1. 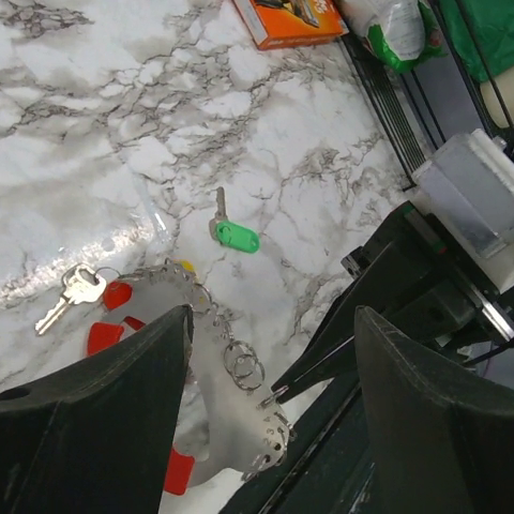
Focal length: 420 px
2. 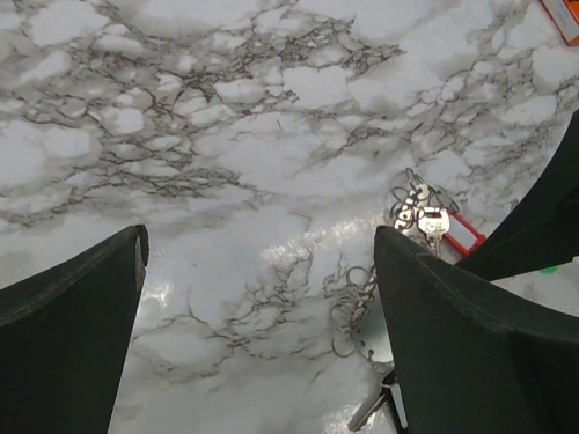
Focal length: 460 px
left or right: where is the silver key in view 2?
right
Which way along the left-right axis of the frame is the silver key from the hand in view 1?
left
